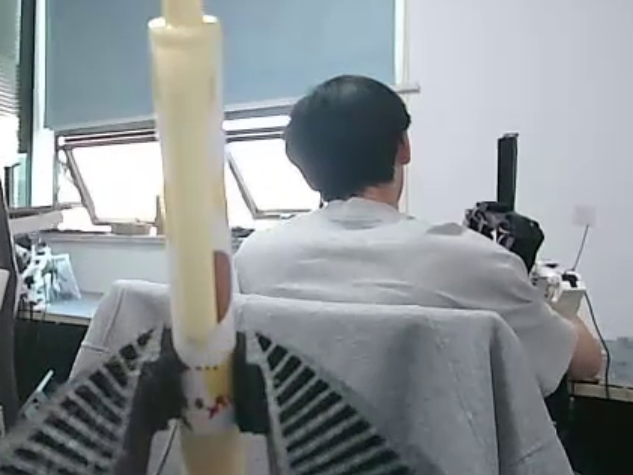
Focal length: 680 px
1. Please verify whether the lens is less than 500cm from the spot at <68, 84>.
Yes
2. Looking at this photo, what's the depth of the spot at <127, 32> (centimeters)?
253.4cm
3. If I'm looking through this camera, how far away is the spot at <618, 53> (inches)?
68.5in
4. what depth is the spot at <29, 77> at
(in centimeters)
286.5cm
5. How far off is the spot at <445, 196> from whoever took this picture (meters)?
1.937m
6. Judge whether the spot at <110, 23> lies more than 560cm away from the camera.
No
